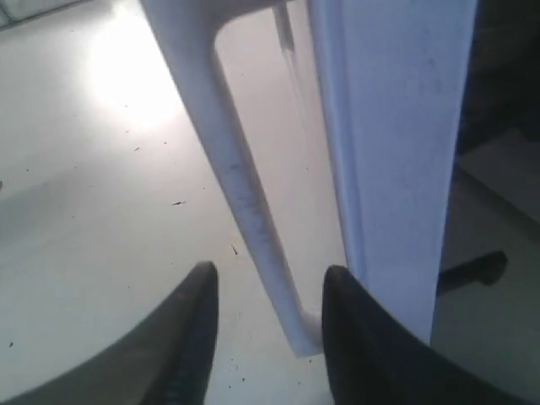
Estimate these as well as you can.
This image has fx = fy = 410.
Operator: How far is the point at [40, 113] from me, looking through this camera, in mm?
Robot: around 566 millimeters
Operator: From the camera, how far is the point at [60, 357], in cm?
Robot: around 29 centimeters
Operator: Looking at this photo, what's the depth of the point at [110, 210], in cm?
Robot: around 40 centimeters
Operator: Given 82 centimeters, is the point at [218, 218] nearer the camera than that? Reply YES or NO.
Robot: YES
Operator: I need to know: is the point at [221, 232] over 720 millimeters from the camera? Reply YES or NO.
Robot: NO
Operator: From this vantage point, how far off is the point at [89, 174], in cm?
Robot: around 45 centimeters
